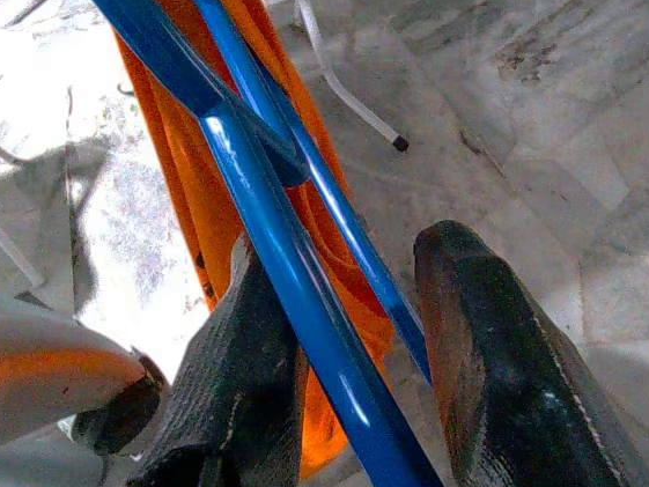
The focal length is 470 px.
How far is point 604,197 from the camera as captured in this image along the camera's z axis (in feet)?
3.020

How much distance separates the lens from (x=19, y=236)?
1067mm

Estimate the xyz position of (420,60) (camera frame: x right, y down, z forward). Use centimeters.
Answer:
(24.1, -45.8, 116.3)

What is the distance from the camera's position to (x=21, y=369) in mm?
338

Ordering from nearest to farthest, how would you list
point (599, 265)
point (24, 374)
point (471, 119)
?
point (24, 374), point (599, 265), point (471, 119)

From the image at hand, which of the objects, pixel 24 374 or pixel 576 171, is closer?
pixel 24 374

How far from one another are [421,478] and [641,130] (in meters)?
1.166

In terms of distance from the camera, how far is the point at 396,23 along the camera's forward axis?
124.5cm

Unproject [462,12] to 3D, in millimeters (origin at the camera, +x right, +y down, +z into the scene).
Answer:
(370, -621, 1238)

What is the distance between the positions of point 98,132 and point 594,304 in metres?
1.180

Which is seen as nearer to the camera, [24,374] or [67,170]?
[24,374]

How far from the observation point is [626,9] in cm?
117.0

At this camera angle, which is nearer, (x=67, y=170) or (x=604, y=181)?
(x=604, y=181)

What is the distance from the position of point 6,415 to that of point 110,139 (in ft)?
3.221

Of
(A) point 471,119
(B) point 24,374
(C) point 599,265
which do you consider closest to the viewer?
(B) point 24,374

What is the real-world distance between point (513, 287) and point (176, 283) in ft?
3.065

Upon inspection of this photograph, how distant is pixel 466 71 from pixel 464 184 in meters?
0.340

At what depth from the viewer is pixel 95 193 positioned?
1.094 m

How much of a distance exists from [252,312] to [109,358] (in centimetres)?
43.0

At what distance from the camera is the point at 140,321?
0.914 meters

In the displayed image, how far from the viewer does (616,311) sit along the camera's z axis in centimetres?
81.3

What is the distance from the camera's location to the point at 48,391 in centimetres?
36.1

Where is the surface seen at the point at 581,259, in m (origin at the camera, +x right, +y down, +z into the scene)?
(0.477, 0.030, 0.866)
